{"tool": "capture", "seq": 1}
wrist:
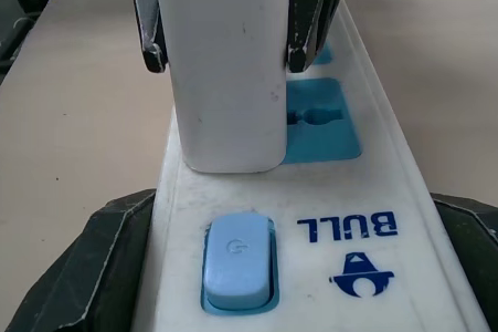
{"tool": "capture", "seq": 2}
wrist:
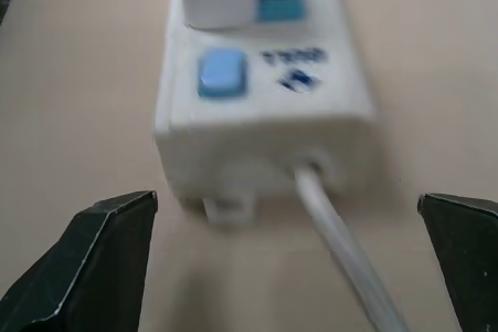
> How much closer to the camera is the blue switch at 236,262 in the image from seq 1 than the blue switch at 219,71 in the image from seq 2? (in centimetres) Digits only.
4.7
